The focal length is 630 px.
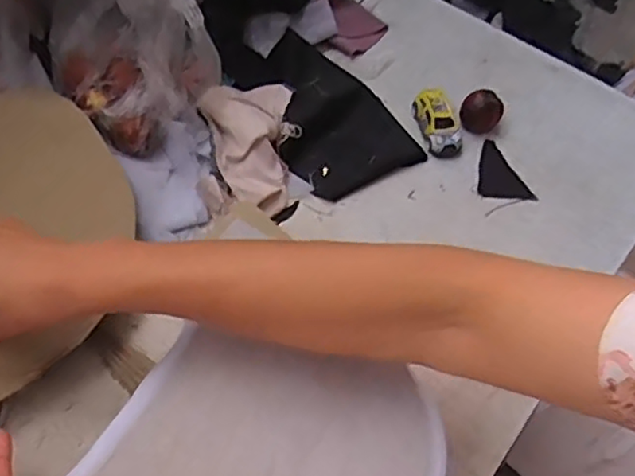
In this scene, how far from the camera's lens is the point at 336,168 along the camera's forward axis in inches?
21.77

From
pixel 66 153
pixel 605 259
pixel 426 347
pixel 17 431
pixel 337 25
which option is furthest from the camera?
pixel 337 25

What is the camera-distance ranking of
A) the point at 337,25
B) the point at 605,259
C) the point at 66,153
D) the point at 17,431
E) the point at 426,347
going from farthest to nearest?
1. the point at 337,25
2. the point at 605,259
3. the point at 66,153
4. the point at 17,431
5. the point at 426,347

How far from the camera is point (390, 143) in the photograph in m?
0.572

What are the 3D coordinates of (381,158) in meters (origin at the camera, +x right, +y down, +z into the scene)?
(0.054, -0.066, 0.562)

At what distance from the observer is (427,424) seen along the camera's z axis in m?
0.370

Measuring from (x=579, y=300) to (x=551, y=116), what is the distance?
35.3 cm

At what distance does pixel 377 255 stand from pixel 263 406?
0.114 meters

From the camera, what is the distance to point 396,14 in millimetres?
660

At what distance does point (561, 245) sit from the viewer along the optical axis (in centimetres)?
53.8

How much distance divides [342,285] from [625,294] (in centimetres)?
13.0

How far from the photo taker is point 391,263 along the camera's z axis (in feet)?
1.073

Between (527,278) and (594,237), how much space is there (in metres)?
0.277

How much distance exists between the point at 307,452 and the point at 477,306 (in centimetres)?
13.1

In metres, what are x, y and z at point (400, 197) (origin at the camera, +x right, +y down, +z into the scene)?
(0.069, -0.032, 0.548)

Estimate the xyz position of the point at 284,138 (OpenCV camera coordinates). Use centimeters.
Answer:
(-2.9, -8.2, 55.0)

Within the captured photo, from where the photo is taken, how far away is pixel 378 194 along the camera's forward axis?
1.794ft

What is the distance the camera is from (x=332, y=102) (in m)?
0.577

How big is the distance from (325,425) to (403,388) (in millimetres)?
53

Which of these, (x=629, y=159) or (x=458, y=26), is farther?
(x=458, y=26)

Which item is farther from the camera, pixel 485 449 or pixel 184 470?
pixel 485 449

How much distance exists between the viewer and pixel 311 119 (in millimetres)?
571
